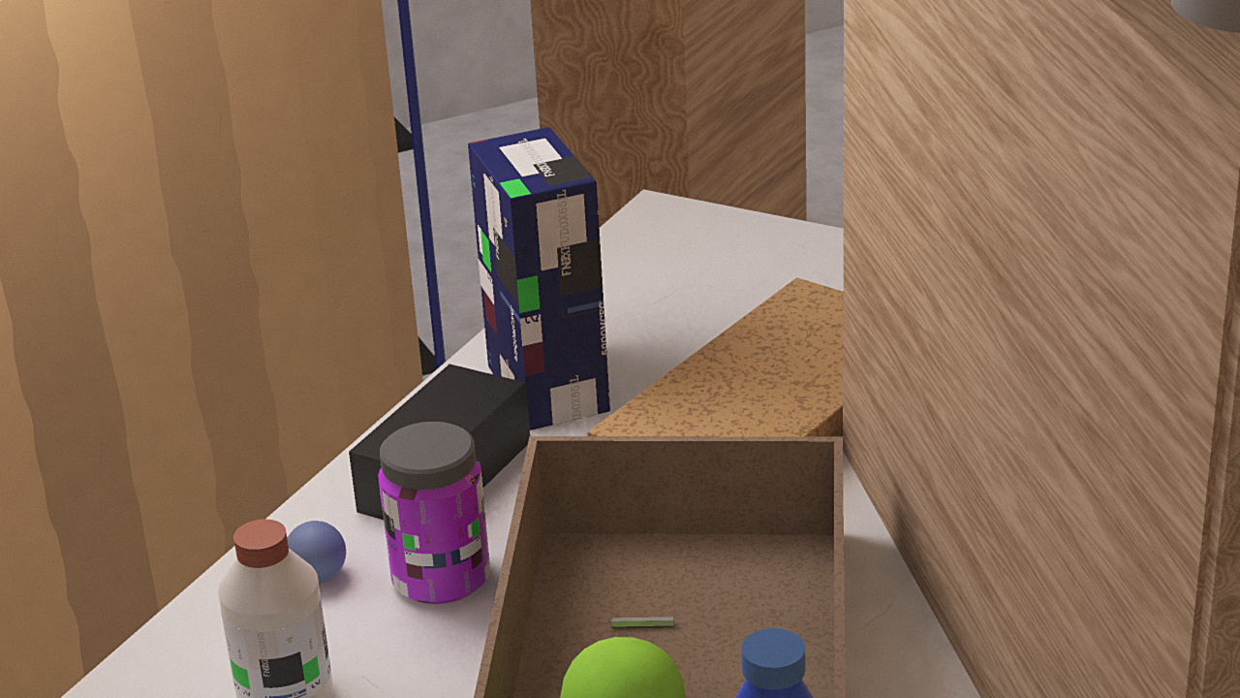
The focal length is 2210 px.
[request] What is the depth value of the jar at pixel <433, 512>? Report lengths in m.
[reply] 1.35
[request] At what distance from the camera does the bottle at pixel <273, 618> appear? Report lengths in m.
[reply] 1.26
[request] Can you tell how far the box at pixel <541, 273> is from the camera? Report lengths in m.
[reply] 1.51
